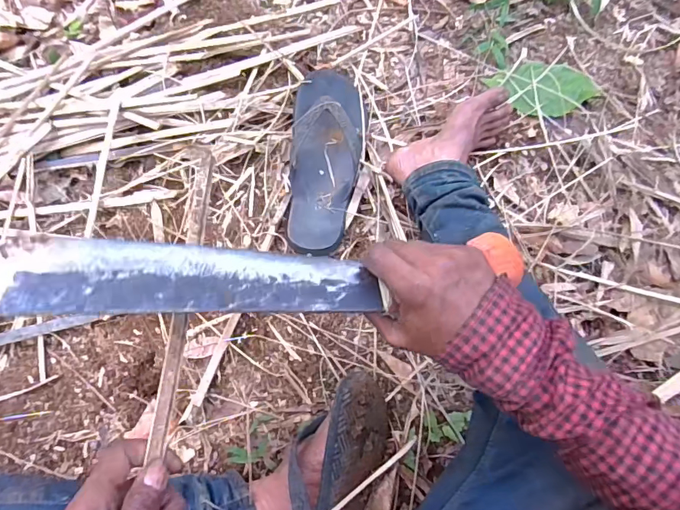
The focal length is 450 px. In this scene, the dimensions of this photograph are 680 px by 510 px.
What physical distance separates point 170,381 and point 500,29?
2.637 feet

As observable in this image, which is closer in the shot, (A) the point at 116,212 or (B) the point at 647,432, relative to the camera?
(B) the point at 647,432

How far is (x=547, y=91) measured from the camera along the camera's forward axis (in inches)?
28.81

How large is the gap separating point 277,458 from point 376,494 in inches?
4.66

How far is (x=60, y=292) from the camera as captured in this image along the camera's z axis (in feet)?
0.769

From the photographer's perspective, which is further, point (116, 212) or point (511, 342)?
point (116, 212)

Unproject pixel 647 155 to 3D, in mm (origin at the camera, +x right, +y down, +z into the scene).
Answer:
(479, -155, 725)

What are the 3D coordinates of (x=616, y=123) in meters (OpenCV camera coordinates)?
(0.439, -0.209, 0.736)

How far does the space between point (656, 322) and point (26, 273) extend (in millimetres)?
727

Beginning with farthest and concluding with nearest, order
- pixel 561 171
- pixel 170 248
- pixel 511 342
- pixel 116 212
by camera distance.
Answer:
pixel 561 171
pixel 116 212
pixel 511 342
pixel 170 248

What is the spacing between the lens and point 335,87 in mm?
666

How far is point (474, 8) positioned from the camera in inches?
32.23

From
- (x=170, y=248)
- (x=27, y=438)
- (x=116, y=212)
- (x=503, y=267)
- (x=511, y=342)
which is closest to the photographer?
(x=170, y=248)

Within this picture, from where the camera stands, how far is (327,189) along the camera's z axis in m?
0.650

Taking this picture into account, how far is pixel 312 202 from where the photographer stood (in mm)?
639

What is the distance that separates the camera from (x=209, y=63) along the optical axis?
0.712 m

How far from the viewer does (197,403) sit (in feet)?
1.760

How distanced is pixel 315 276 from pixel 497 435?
0.238m

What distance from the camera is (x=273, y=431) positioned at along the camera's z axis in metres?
0.535

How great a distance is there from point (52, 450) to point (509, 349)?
536 mm

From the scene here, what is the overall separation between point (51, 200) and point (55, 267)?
19.54 inches

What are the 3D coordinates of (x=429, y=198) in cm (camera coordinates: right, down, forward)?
(11.5, -7.3, 58.5)

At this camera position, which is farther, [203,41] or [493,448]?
[203,41]
